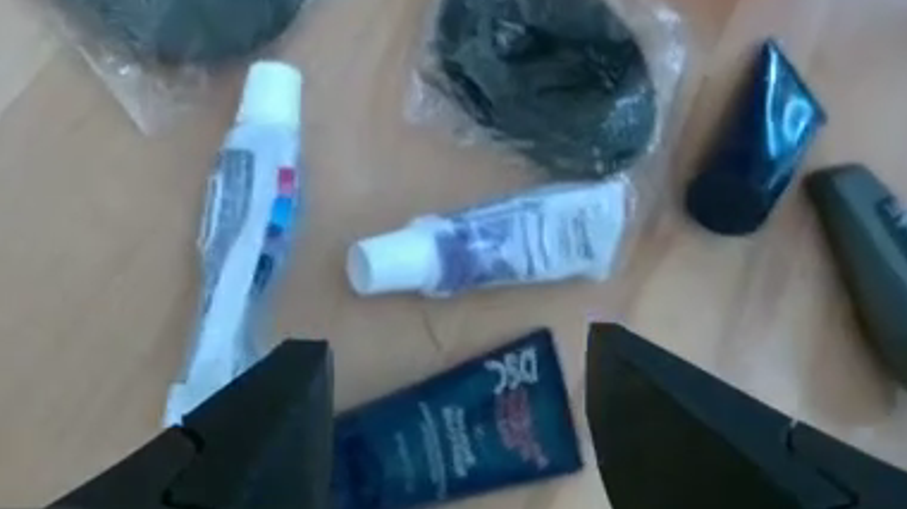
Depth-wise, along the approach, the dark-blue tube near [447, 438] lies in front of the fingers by 7.8 centimetres.
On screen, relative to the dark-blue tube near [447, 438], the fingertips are higher.
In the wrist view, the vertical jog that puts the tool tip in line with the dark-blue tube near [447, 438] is 7.2 centimetres down.
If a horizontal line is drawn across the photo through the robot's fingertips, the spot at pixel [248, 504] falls below it.
